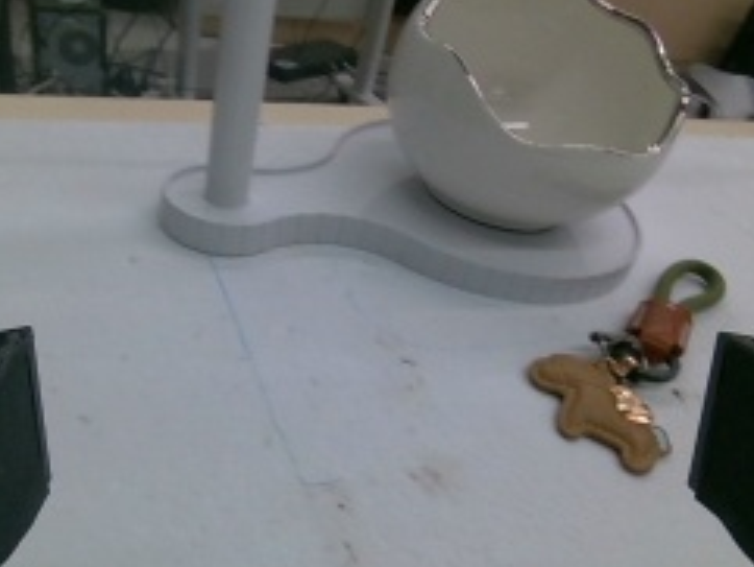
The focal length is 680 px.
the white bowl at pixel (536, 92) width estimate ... 124 millimeters
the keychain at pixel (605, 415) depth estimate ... 249 millimeters
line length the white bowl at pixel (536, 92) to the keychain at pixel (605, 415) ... 196 millimeters
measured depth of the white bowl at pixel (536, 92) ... 365 millimeters
